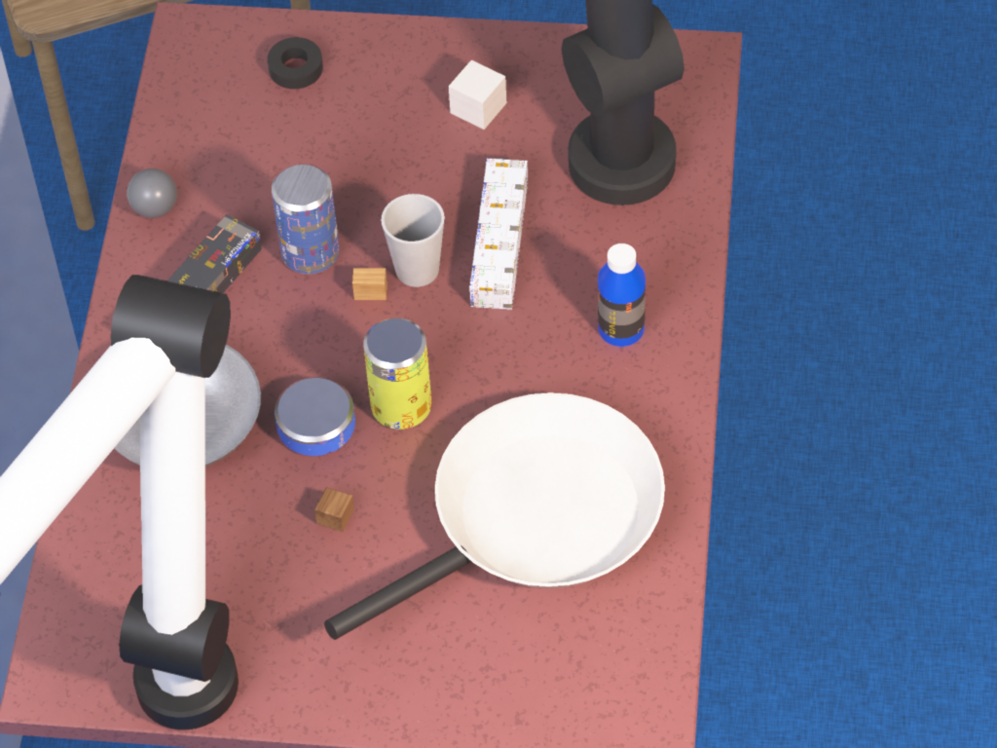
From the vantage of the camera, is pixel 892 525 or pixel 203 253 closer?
pixel 203 253

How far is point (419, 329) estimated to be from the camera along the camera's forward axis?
304.7 cm

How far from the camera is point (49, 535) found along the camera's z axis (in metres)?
3.058

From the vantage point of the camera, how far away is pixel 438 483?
3.026 metres

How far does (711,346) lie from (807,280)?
1.204 m

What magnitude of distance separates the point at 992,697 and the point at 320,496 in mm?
1254

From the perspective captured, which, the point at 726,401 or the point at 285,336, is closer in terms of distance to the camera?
the point at 285,336

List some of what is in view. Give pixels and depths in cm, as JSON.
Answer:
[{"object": "block", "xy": [334, 509], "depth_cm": 302.9}, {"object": "pan", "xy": [535, 499], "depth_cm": 306.0}]

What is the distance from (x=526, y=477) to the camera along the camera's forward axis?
3075 millimetres

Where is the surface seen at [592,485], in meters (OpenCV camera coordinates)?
(0.100, 0.118, 3.067)

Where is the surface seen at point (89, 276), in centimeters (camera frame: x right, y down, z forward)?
(-62.3, -14.9, 439.6)

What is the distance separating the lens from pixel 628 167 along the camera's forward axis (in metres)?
3.269

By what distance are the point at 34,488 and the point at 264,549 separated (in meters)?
0.506

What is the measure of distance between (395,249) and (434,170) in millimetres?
185

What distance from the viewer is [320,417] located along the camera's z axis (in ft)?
10.141

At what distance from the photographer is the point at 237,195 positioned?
10.875 ft

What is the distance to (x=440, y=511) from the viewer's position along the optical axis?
3.006m

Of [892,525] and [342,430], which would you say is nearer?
[342,430]
